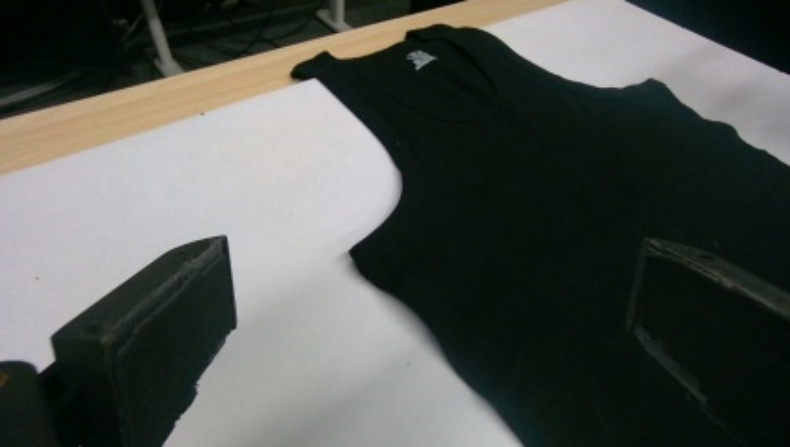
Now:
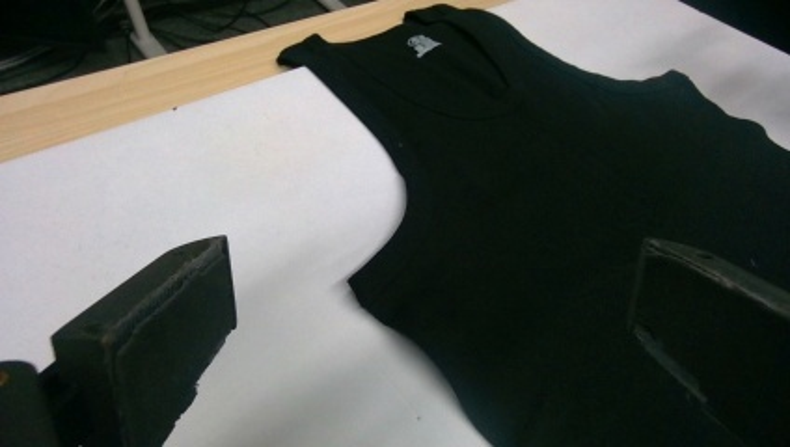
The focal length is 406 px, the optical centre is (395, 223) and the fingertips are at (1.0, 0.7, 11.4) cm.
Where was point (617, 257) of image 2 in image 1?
[591, 238]
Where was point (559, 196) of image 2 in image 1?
[540, 186]
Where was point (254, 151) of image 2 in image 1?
[269, 149]
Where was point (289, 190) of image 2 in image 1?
[298, 181]
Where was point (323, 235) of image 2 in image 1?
[328, 217]
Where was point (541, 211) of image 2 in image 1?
[523, 198]
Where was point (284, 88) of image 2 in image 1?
[295, 96]
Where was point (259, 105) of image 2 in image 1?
[275, 110]
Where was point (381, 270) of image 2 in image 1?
[378, 244]
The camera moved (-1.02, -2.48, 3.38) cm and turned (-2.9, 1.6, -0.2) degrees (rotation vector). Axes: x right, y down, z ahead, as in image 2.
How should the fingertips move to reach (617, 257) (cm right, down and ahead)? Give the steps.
Same point in image 1: (591, 238)
Lens distortion: small
With the camera's turn undone = (591, 238) rotated by (2.9, -1.6, 0.2) degrees = (577, 218)
Disparity in x = 577 − 617 = -40 px
Pixels from centre = 577 − 395 = 182 px
Depth = (focal length × move right − pixels from centre × move ahead) ÷ disparity = (406 × (-1.02) − 182 × 3.38) ÷ (-40) = (-414.12 − 615.16) ÷ (-40) = -1029.28 ÷ (-40) = 25.7 cm
Right of the camera ≈ 14.2 cm
Down from the camera ≈ 2.2 cm
Offset = (right, down, depth) − fingertips = (14.2, 2.2, 25.7) − (1.0, 0.7, 11.4) = (13.2, 1.5, 14.3) cm
Between the fingers? no
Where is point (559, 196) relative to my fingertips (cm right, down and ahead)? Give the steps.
Same point in image 1: (540, 186)
Lens distortion: small
With the camera's turn undone = (540, 186) rotated by (2.9, -1.6, 0.2) degrees = (528, 166)
Disparity in x = 528 − 559 = -31 px
Pixels from centre = 528 − 395 = 133 px
Depth = (focal length × move right − pixels from centre × move ahead) ÷ disparity = (406 × (-1.02) − 133 × 3.38) ÷ (-31) = (-414.12 − 449.54) ÷ (-31) = -863.66 ÷ (-31) = 27.9 cm
Right of the camera = (x − centre x) × depth ÷ focal length = (559 − 395) × 27.9 ÷ 406 = 11.3 cm
Down from the camera = (y − centre y) × depth ÷ focal length = (196 − 223) × 27.9 ÷ 406 = -1.9 cm
Offset = (right, down, depth) − fingertips = (11.3, -1.9, 27.9) − (1.0, 0.7, 11.4) = (10.3, -2.6, 16.5) cm
Between the fingers? no
